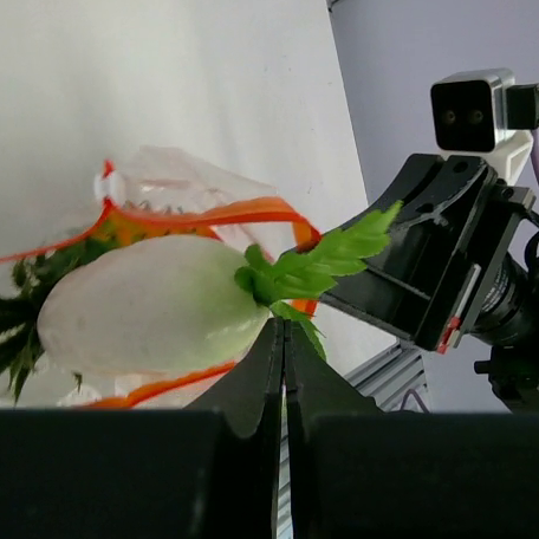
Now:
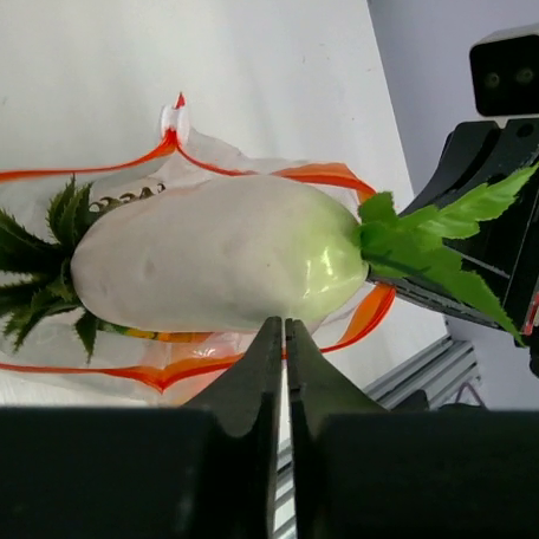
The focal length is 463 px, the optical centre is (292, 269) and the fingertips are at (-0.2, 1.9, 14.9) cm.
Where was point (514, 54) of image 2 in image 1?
[468, 96]
